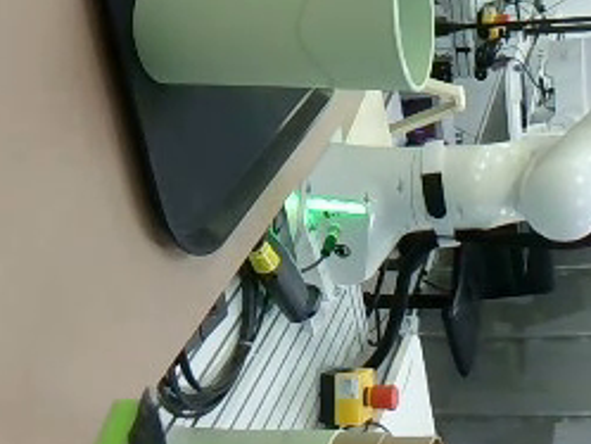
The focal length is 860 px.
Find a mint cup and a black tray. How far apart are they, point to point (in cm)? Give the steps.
Mint cup: pixel (338, 13), depth: about 41.6 cm
Black tray: pixel (212, 143), depth: about 59.7 cm
Gap in the image plane: about 12.5 cm
Depth gap = 59.7 - 41.6 = 18.1 cm
Total distance = sqrt(gap in the image plane^2 + depth gap^2) = sqrt(12.5^2 + 18.1^2) = 22.0 cm
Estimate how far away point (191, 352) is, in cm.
84.0
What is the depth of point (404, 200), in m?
1.058
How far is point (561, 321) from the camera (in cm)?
413.2
